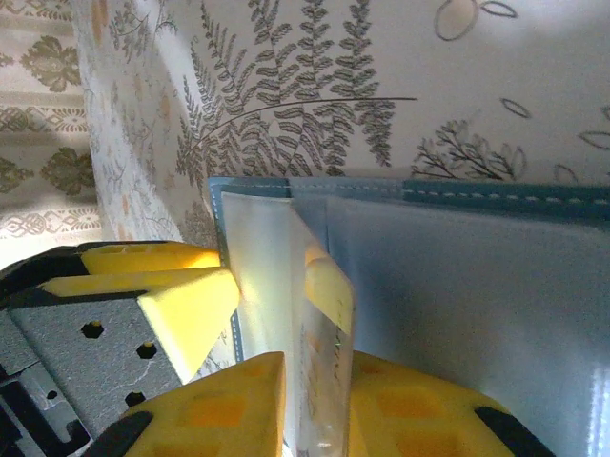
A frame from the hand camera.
Q1. Point 152,354 to point 250,307, how far? In m, please.
A1. I get 0.04 meters.

Q2. Point 173,117 to point 278,434, how far? In m, please.
A2. I get 0.18 meters.

Q3. Point 40,131 to point 260,89, how far? In m, please.
A3. I get 0.51 meters.

Q4. Which has more distance from the camera: point 250,307 or point 152,354?
A4. That's point 250,307.

Q5. Which is nearer to the camera, would you say: point 173,117 or point 40,131?
A5. Going with point 173,117.

Q6. I'm trying to tell which is farther from the camera, point 562,350 or point 260,89.
A6. Point 260,89 is farther.

Q7. What's the z-distance of point 278,434 from the camera? In m, please.
A7. Its depth is about 0.08 meters.

